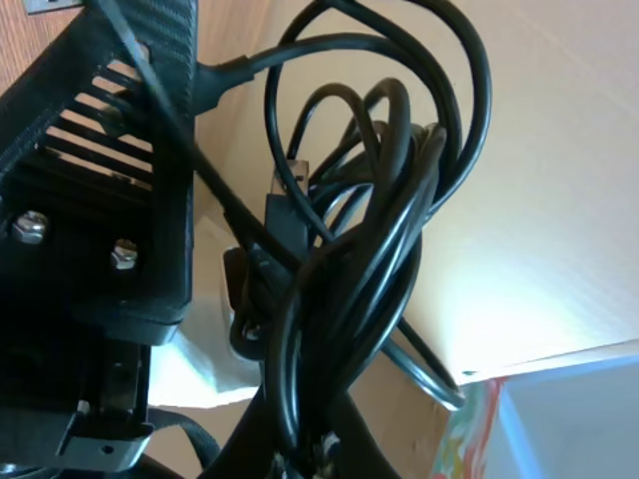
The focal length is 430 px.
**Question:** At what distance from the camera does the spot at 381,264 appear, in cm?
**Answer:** Somewhere near 8.9 centimeters.

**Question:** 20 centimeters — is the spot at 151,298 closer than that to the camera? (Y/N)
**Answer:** Y.

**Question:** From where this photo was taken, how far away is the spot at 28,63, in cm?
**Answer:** Roughly 26.5 centimeters from the viewpoint.

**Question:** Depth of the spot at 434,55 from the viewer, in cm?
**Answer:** Its depth is about 50.5 centimeters.

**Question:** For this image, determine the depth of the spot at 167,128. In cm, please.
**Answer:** Around 10.2 centimeters.

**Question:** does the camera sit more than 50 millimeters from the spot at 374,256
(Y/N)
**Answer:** Y.

